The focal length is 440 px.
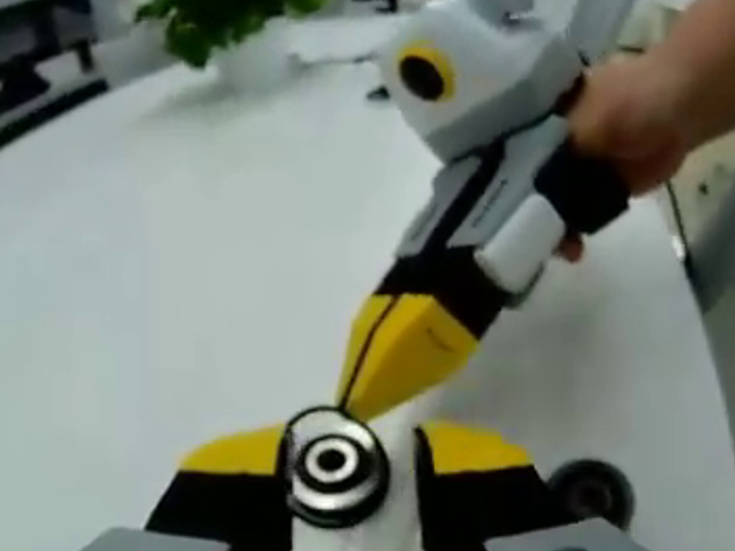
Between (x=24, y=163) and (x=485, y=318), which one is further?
(x=24, y=163)

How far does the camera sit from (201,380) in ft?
0.76

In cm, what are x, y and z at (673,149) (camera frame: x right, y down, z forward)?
(15.2, -5.6, 17.4)

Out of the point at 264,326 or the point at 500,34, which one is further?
the point at 264,326

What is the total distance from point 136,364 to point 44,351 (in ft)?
0.28

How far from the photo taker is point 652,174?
184mm

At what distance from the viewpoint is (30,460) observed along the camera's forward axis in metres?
0.18

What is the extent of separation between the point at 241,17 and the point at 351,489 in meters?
0.72

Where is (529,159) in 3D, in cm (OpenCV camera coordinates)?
(5.9, -4.1, 15.0)

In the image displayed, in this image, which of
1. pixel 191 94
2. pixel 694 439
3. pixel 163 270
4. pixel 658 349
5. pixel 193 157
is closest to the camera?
pixel 694 439

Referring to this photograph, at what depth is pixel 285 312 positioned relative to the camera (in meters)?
0.27

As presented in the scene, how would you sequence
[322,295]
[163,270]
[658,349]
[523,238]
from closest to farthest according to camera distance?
[523,238]
[658,349]
[322,295]
[163,270]

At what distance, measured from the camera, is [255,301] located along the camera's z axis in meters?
0.28

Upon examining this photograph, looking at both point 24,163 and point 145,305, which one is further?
point 24,163

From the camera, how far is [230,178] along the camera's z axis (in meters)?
0.44

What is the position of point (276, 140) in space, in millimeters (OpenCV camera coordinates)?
(-110, -162, 511)

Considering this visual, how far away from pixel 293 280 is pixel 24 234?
34.8 cm

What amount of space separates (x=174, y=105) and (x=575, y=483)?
83.9 cm

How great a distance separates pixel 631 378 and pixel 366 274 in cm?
17.9

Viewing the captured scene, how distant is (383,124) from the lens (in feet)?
1.71

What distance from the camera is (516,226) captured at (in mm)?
136

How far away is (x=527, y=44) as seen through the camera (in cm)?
14.7

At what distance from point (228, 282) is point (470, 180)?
0.18m
